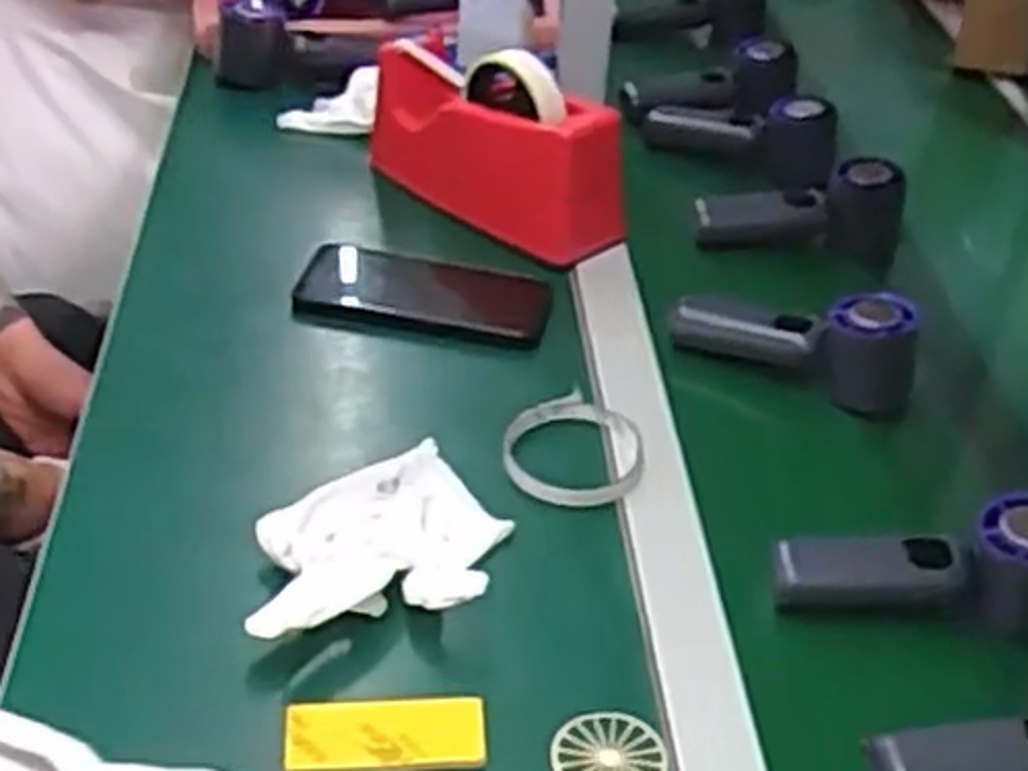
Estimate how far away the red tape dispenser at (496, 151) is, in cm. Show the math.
Endpoints: (374, 119), (624, 201)
Physical span ≈ 19.0 cm
Apparent span = √((624 − 374)² + (201 − 119)²) = 263 px
Focal length ≈ 1310 px
Depth = focal length × physical span ÷ apparent span = 1310 × 19.0 ÷ 263 = 94.6 cm
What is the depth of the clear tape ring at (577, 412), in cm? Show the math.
Endpoints: (500, 448), (645, 449)
Physical span ≈ 8.3 cm
Apparent span = √((645 − 500)² + (449 − 448)²) = 145 px
Depth = focal length × physical span ÷ apparent span = 1310 × 8.3 ÷ 145 = 75.0 cm
